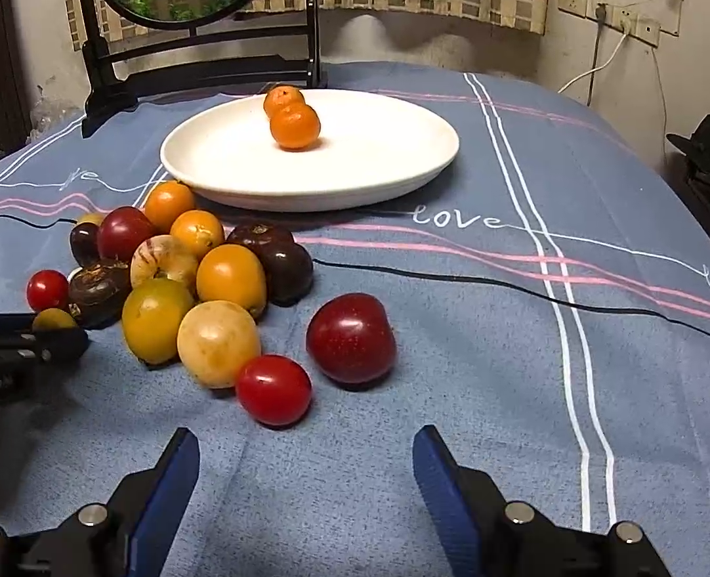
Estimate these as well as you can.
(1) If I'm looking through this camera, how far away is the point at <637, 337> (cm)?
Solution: 19.1 cm
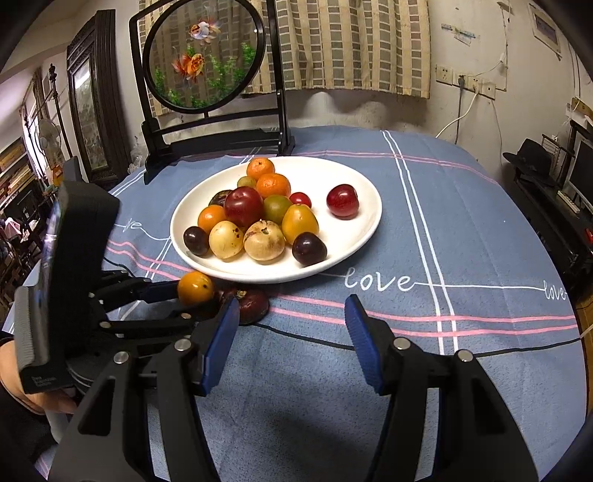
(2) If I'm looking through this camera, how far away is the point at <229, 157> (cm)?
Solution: 47.3 cm
